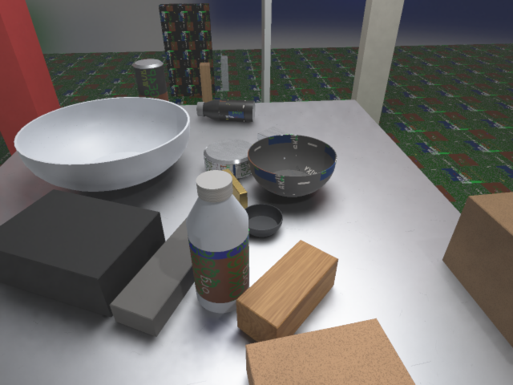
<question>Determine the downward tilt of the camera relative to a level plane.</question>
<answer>34°.</answer>
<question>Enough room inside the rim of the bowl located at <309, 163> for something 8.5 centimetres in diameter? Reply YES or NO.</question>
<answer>YES.</answer>
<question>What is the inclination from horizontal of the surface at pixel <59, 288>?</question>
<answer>90°.</answer>
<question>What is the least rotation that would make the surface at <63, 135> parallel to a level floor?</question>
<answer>56°.</answer>
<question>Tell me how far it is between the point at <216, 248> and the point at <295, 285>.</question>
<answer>8.4 centimetres.</answer>
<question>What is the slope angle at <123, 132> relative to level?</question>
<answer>37°.</answer>
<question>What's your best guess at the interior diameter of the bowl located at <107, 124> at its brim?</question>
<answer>23.9 centimetres.</answer>
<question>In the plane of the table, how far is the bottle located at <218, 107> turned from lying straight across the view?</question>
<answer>7°.</answer>
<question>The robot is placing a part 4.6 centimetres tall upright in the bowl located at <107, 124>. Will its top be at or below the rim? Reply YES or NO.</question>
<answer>YES.</answer>
